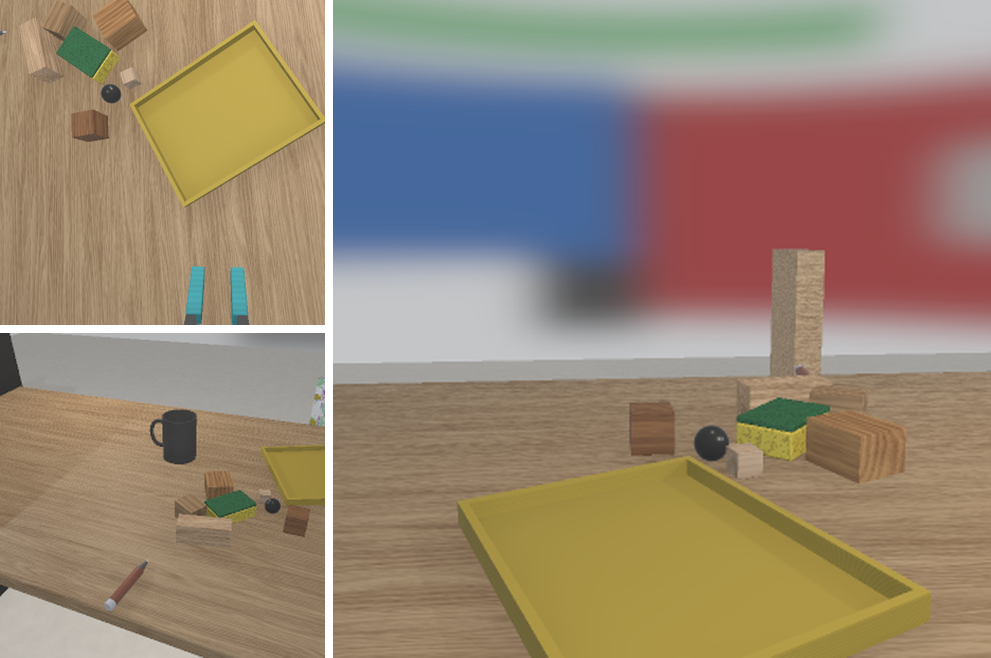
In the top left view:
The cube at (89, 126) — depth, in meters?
0.460
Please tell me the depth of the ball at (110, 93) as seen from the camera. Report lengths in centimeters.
46.5
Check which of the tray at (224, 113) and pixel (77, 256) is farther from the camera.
pixel (77, 256)
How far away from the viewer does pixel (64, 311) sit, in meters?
0.485
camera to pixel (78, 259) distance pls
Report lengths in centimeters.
48.6
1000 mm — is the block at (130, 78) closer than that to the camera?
yes
